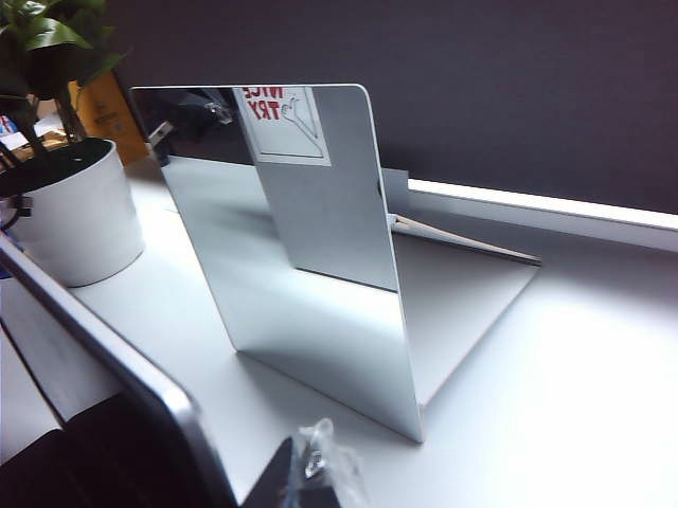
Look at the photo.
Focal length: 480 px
Find the distance between the surface at <111, 221> and the camera. [meters] Roughly is fine. Leave out the unit.
Answer: 0.57
How far is the surface at <22, 17> from where the picture was taken (meters)? Roughly is fine. Leave out the unit.
Answer: 0.44
From where this photo was taken, how far away is the surface at <650, 134> (meters)? Roughly is fine. Leave out the unit.
Answer: 0.40
